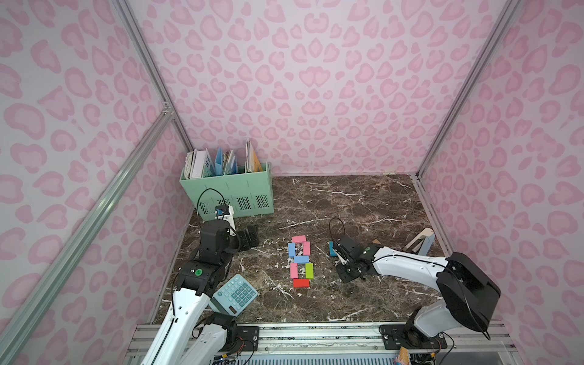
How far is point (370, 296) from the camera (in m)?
0.841
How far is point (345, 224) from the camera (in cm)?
104.1
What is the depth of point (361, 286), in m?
0.862
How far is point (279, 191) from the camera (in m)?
1.172
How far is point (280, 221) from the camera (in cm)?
105.0
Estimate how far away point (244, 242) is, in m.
0.663
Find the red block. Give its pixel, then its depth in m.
(299, 283), 0.867 m
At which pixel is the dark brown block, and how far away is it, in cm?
(341, 237), 72.4 cm
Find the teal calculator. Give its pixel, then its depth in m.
(234, 297), 0.820 m
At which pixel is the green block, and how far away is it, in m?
(309, 267), 0.903 m
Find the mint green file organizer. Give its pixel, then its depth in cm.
(250, 193), 95.4 cm
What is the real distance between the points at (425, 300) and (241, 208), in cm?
81.6
